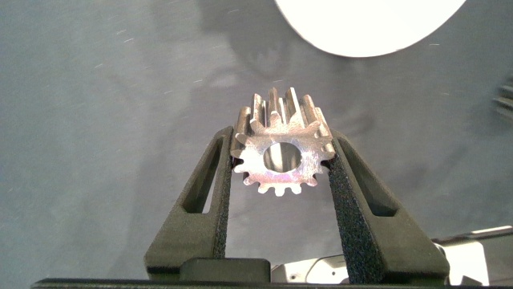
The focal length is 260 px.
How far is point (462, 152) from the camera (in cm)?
24.0
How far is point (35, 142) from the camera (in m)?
0.213
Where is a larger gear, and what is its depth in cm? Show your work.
Position in the image: (282, 147)
Edge pixels: (231, 150), (330, 133)
Span in pixels = sqrt((330 - 231)^2 + (150 - 133)^2) = 100 px
True span ≈ 3.9 cm
Depth = focal length * true span / span in pixels = 260 * 3.9 / 100 = 10.1 cm
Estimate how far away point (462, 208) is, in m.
0.276
